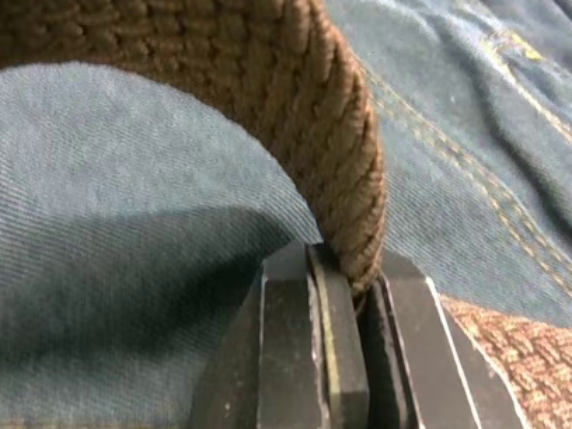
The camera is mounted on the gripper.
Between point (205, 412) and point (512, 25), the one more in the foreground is point (205, 412).
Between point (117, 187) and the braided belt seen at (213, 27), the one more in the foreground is the braided belt seen at (213, 27).
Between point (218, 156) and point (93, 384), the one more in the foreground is point (93, 384).
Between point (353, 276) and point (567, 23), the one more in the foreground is point (353, 276).
